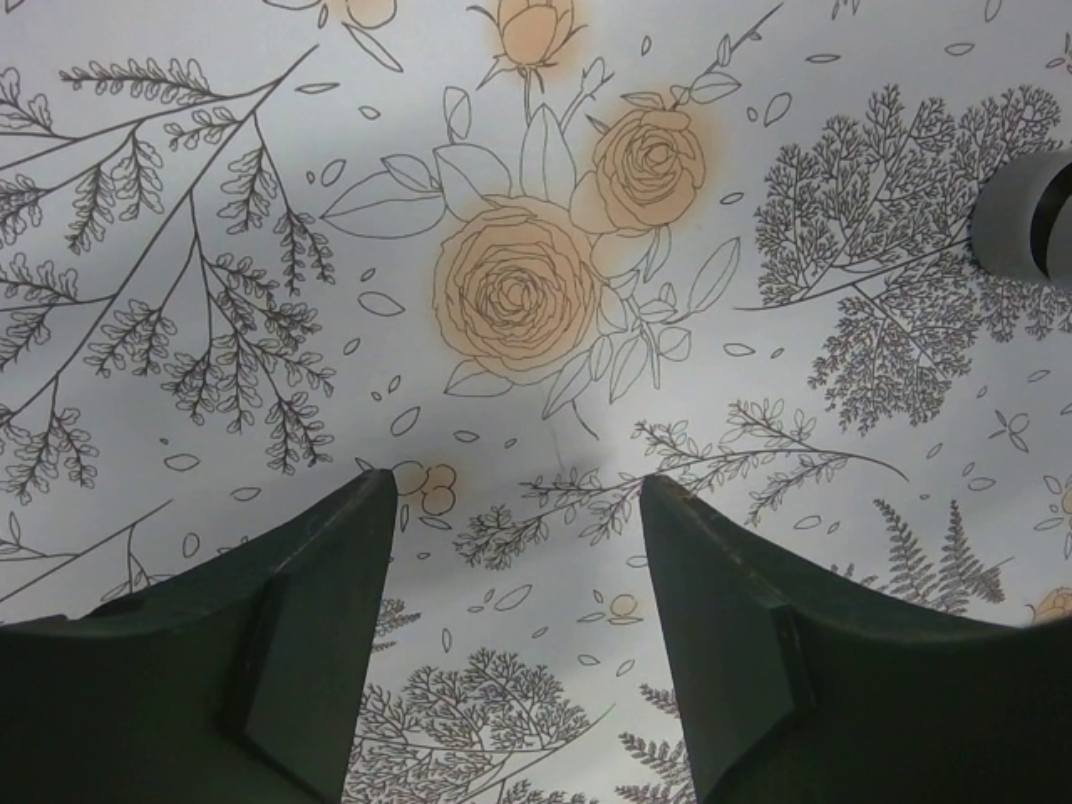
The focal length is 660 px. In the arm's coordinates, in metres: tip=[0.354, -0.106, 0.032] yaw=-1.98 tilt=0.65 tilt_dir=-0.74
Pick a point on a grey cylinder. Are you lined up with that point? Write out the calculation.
Grey cylinder: at (1022, 218)
Spot straight below the gripper: (503, 465)
Error right in the image ≈ 0.127 m
Error up in the image ≈ 0.059 m
Image right, in the arm's axes = (cos(yaw), sin(yaw)) = (cos(-1.98), sin(-1.98)) = (-0.398, -0.917)
Image up, in the arm's axes = (-sin(yaw), cos(yaw)) = (0.917, -0.398)
Move = error right × image right + error up × image up = 0.127 × (-0.398, -0.917) + 0.059 × (0.917, -0.398) = (0.004, -0.140) m
Goal = tip + move = (0.354, -0.106) + (0.004, -0.140) = (0.358, -0.246) m
Length of the move = √(0.004² + (-0.140)²) = 0.140 m
Lined up (within 0.02 m)? 0.140 ≥ 0.02, so no
